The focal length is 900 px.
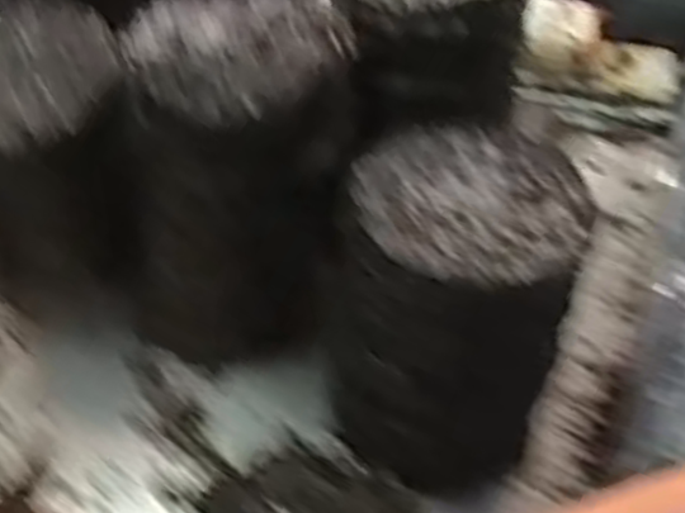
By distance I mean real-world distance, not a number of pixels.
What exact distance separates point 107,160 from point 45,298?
22.6 centimetres

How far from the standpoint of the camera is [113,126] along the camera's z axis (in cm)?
88.6

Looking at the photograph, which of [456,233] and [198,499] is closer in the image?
[456,233]

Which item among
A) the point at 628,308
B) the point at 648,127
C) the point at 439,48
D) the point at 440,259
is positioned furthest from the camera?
the point at 648,127

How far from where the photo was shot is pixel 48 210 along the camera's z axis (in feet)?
3.104

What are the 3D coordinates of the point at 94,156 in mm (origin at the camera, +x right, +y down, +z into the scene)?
(-256, -102, 906)

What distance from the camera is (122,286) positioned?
1023 mm

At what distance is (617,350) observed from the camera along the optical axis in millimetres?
1046

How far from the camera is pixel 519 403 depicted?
0.838m

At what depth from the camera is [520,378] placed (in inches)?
31.95

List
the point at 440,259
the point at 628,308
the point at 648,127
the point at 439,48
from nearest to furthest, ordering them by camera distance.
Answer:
the point at 440,259 < the point at 439,48 < the point at 628,308 < the point at 648,127

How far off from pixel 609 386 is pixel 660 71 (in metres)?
0.484

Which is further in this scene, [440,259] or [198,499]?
[198,499]

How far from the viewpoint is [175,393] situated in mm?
964

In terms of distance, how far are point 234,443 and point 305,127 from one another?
0.330m

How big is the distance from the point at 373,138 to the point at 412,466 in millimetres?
313

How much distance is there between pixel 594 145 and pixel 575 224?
21.40 inches

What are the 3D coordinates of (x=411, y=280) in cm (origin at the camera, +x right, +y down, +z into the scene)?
(5.1, 1.6, 73.3)

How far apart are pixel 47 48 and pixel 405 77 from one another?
36.7 centimetres

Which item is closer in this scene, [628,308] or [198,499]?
[198,499]

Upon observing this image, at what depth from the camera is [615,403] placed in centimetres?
101.2

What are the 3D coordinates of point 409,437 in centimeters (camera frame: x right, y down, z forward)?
(5.5, 16.0, 87.0)

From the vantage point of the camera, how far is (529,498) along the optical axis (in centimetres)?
91.6
